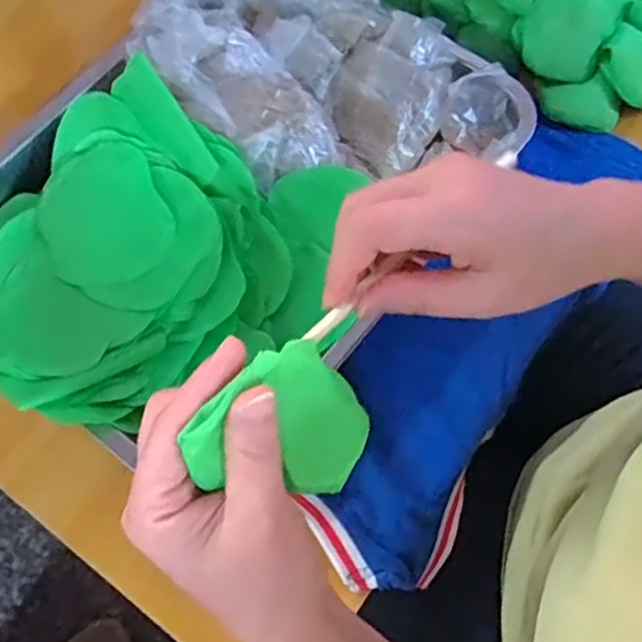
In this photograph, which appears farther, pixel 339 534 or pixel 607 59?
pixel 607 59

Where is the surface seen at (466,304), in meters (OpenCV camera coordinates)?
(0.062, -0.007, 0.289)

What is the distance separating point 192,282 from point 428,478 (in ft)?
0.615

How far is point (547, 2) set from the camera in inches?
19.10

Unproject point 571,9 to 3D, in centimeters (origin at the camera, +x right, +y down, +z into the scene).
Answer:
(18.1, -22.5, 48.9)

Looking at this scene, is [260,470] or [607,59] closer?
[260,470]

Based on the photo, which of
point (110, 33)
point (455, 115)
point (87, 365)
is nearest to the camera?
point (87, 365)

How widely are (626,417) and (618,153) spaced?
0.195 meters

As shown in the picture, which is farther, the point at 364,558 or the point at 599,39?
the point at 599,39

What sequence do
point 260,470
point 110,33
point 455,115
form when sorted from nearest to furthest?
point 260,470 < point 455,115 < point 110,33

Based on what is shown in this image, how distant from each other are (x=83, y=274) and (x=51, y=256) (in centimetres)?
2.5

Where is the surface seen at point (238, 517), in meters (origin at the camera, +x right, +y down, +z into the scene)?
(-0.030, 0.072, 0.246)

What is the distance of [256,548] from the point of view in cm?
24.9

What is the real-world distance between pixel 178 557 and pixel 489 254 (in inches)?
6.61

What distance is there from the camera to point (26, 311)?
0.392 metres

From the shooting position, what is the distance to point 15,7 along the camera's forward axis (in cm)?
60.1

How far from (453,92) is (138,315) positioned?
10.13 inches

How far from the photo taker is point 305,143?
0.444 metres

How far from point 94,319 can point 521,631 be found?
1.001 feet

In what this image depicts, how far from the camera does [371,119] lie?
456 mm

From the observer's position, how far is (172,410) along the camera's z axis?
25.0 cm

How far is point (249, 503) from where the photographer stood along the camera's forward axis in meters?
0.246

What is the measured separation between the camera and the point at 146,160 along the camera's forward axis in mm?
423
